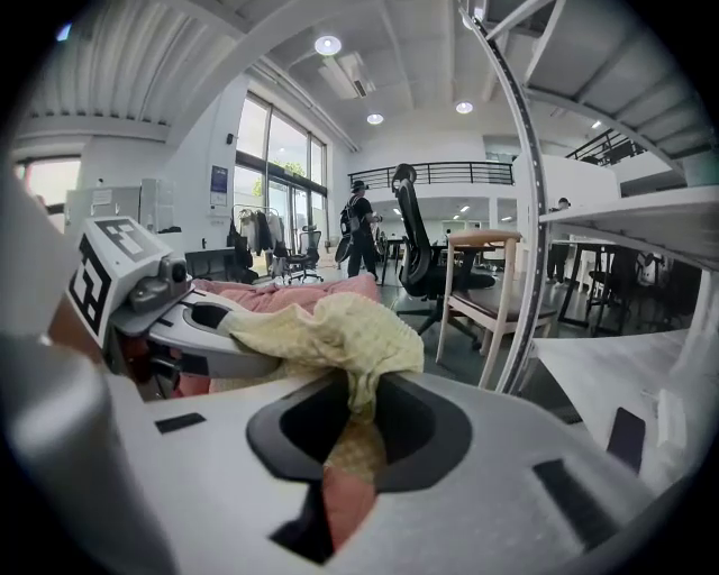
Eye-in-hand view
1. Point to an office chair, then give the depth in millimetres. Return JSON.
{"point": [418, 253], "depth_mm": 1026}
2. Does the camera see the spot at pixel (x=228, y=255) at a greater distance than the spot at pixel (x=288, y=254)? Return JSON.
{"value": false}
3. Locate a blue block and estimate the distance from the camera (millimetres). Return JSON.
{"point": null, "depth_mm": null}
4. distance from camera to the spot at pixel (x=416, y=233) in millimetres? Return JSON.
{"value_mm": 957}
